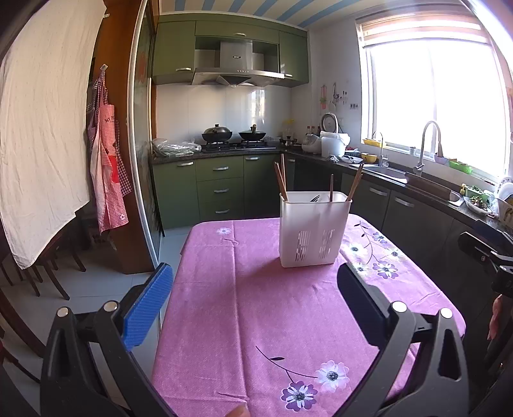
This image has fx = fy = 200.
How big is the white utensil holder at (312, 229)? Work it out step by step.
Physical size ≈ 16.5 cm
Edge pixels: (314, 265), (315, 191)
Size in the image = √((315 − 314)² + (265 − 191)²) = 74 px
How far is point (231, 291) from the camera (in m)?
0.36
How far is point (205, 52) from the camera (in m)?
1.72
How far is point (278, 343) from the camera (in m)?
0.25
